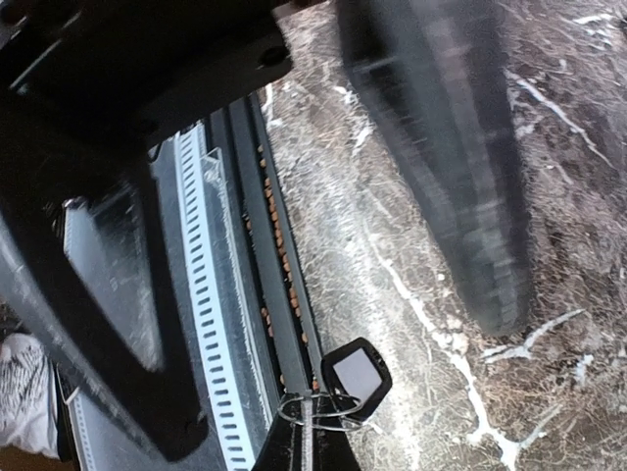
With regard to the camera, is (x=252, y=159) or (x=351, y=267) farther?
(x=252, y=159)

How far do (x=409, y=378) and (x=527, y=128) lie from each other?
0.190 metres

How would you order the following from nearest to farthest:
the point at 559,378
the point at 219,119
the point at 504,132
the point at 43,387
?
the point at 504,132 → the point at 559,378 → the point at 219,119 → the point at 43,387

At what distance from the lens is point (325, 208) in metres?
0.260

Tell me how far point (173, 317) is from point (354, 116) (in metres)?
0.242

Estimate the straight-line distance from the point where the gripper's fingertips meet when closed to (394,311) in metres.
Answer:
0.138

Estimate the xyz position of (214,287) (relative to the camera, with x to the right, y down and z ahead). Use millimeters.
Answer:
(-83, 47, 302)

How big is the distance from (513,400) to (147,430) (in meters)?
0.209

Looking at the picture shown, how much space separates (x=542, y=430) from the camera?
0.148 meters

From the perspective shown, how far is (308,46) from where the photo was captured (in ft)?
1.011

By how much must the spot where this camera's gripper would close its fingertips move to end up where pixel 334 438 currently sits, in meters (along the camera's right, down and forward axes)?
(0.007, -0.006, -0.026)

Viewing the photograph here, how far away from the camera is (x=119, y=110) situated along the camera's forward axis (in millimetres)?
70

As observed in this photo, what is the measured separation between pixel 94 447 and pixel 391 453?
1.554 ft

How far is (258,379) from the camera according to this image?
256 mm

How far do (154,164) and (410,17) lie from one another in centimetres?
43.4

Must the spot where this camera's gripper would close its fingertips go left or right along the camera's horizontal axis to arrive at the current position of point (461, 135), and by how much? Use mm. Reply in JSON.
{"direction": "right", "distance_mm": 16}

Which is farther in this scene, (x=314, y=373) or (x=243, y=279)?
(x=243, y=279)

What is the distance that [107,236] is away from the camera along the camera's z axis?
0.070 m

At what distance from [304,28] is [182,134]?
193 millimetres

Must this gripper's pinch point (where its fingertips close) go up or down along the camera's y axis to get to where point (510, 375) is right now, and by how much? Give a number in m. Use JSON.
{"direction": "down", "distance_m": 0.034}

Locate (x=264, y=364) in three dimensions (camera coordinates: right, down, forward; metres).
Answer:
(-0.033, 0.105, 0.261)

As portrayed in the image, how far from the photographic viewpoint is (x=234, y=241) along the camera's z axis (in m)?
0.301

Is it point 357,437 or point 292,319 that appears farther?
point 292,319

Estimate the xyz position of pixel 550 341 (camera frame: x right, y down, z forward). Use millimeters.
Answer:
(150, 64, 160)

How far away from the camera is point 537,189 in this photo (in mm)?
181

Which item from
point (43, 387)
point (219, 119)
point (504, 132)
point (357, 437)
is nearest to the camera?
point (504, 132)

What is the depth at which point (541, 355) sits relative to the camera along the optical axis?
16.1 cm
